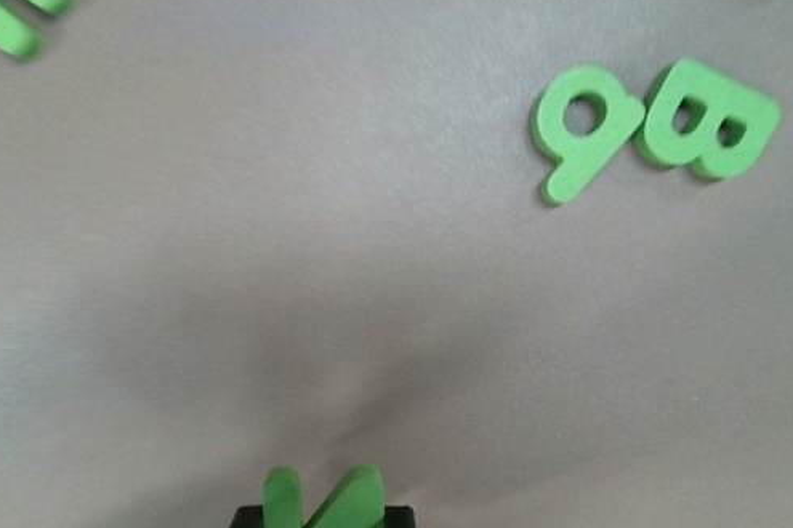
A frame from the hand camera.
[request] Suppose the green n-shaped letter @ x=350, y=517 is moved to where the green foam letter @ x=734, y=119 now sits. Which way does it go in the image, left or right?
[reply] Right.
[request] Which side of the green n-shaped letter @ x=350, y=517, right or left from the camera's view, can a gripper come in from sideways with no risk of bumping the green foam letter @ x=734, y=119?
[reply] Left.
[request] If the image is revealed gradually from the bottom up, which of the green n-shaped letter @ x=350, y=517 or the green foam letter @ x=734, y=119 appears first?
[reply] The green n-shaped letter.
